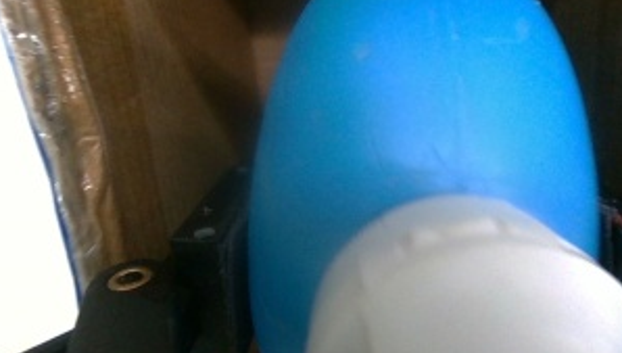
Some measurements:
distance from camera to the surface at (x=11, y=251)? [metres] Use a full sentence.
The camera sees the surface at (x=11, y=251) at a depth of 0.265 m.

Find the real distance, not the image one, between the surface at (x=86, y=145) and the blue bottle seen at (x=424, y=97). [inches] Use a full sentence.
A straight line from the surface at (x=86, y=145) to the blue bottle seen at (x=424, y=97) would be 1.9 in long.

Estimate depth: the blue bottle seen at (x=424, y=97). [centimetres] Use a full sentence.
The camera is separated from the blue bottle seen at (x=424, y=97) by 6.7 cm.

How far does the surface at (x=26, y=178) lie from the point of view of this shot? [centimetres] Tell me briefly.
The depth of the surface at (x=26, y=178) is 25.1 cm.

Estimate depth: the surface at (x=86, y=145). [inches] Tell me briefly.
The depth of the surface at (x=86, y=145) is 2.6 in.

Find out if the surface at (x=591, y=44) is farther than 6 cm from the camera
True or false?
True

